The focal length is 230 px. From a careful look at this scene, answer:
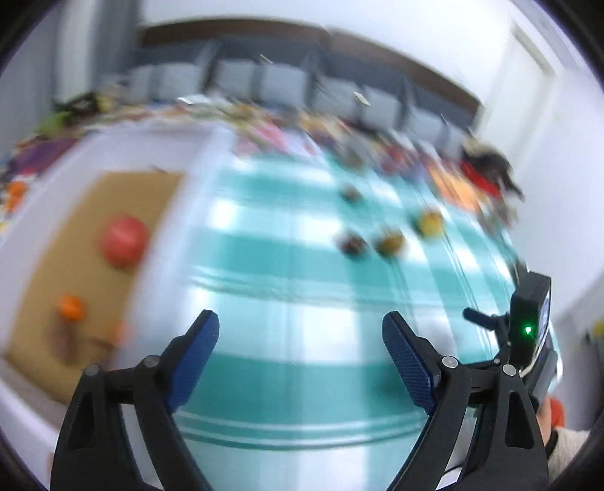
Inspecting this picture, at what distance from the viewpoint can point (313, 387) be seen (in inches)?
8.42

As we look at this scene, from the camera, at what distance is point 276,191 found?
429 millimetres

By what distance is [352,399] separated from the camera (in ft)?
0.690

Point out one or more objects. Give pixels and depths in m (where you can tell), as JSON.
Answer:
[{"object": "red apple", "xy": [124, 238]}, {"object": "teal-checked counter", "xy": [287, 264], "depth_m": 0.318}, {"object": "small orange", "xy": [71, 306]}]

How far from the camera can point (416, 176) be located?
0.587 meters

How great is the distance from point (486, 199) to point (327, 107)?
1.087 meters

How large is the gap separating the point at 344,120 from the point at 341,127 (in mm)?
155

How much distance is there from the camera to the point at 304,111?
44.81 inches

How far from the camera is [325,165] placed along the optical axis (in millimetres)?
548

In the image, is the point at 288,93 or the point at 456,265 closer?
the point at 456,265

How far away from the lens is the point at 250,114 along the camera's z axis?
3.123 feet

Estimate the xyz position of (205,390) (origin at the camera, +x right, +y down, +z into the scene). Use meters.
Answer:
(-0.092, 0.139, 0.188)

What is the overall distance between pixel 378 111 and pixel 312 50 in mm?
531

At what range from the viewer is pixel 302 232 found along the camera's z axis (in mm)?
369

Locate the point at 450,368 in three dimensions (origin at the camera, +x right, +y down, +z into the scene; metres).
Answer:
(0.054, 0.043, 0.063)

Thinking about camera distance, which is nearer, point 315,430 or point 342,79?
point 315,430

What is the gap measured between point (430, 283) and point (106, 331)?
478 mm
